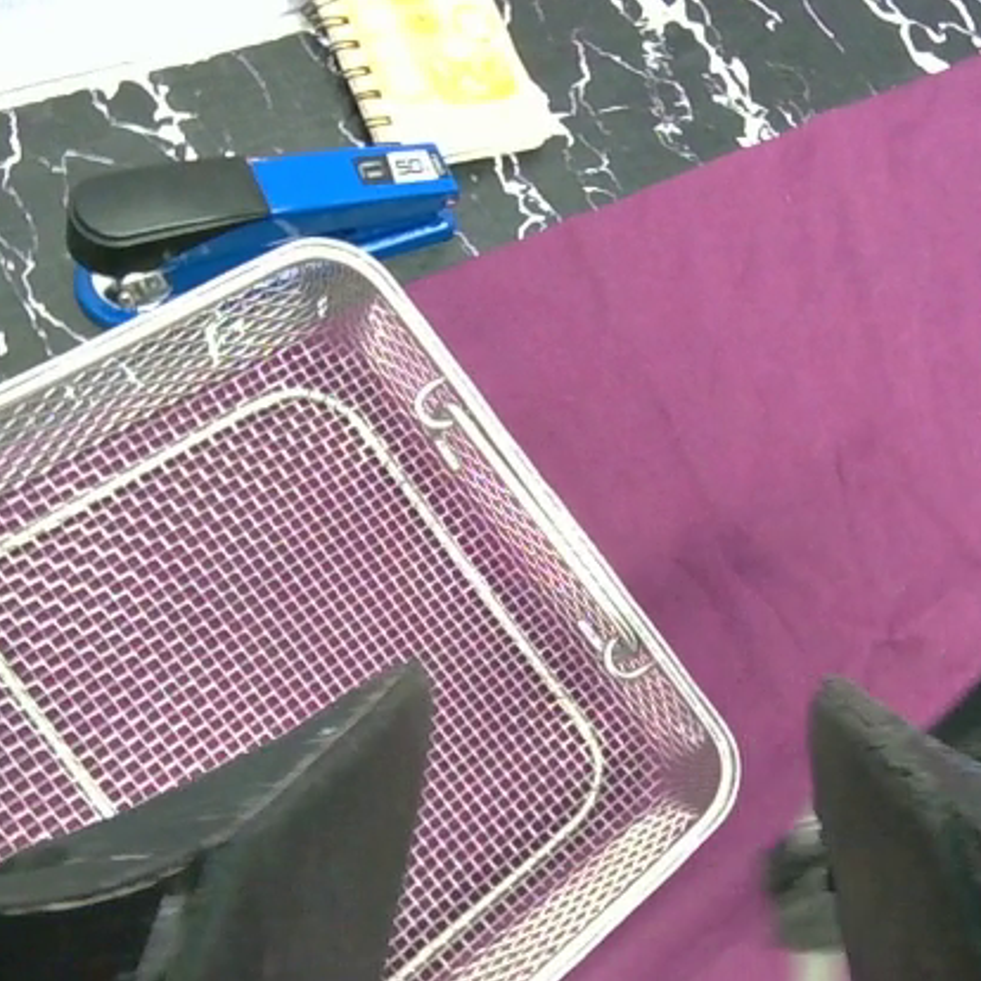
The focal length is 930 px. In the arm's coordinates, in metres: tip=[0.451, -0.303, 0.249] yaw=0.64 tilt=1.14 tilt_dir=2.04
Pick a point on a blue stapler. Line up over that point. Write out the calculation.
Blue stapler: at (155, 231)
Spot straight below the gripper: (415, 749)
Offset right in the image ≈ -0.106 m
Offset up in the image ≈ 0.170 m
Image right, in the arm's axes = (cos(yaw), sin(yaw)) = (cos(0.64), sin(0.64)) = (0.802, 0.597)
Image up, in the arm's axes = (-sin(yaw), cos(yaw)) = (-0.597, 0.802)
Move = offset right × image right + offset up × image up = -0.106 × (0.802, 0.597) + 0.170 × (-0.597, 0.802) = (-0.187, 0.073) m
Goal = tip + move = (0.451, -0.303) + (-0.187, 0.073) = (0.264, -0.230) m
Distance to move = √((-0.187)² + 0.073²) = 0.201 m
Lined up before the move (within 0.02 m)? 0.201 ≥ 0.02, so no
